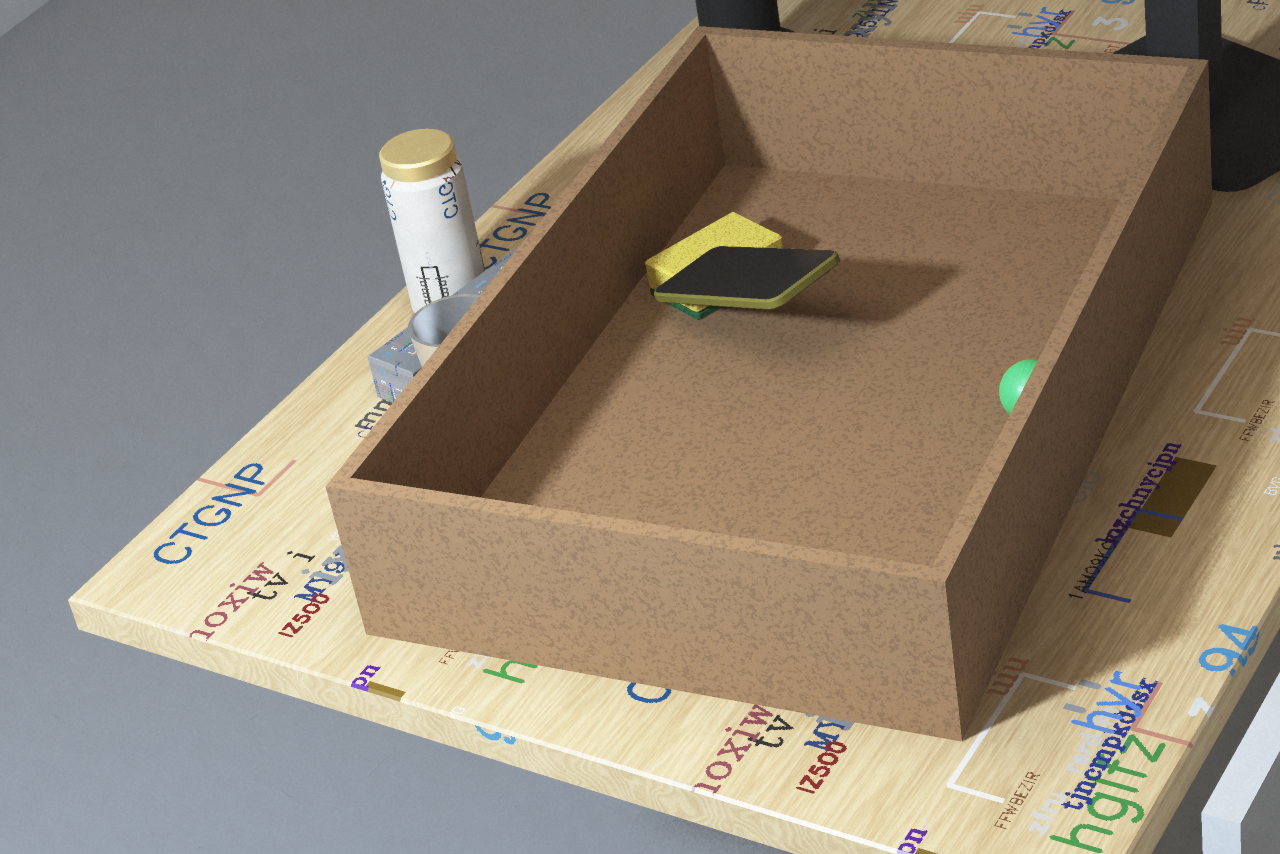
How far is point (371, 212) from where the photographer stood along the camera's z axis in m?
3.783

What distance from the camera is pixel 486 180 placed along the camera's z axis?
3.809 meters

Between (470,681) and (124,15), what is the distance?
3.070 metres

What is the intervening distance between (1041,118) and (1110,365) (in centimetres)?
29.1

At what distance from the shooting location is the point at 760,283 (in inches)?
71.02

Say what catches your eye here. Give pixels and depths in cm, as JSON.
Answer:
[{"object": "phone", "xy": [747, 277], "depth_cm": 182.5}]

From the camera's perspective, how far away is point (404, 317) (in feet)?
6.480

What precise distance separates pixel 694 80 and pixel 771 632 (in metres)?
0.624

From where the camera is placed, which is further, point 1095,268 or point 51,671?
point 51,671

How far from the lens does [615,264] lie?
6.295 feet

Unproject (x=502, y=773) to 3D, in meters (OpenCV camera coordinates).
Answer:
(-0.146, 0.368, 2.769)

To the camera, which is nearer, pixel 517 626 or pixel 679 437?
pixel 517 626

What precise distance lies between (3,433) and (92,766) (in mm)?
722

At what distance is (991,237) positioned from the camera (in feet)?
6.355

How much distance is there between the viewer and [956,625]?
1.471 metres

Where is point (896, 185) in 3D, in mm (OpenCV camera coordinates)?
(199, -187, 2018)

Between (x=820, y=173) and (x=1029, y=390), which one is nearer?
(x=1029, y=390)

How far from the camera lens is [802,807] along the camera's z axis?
1.485 metres
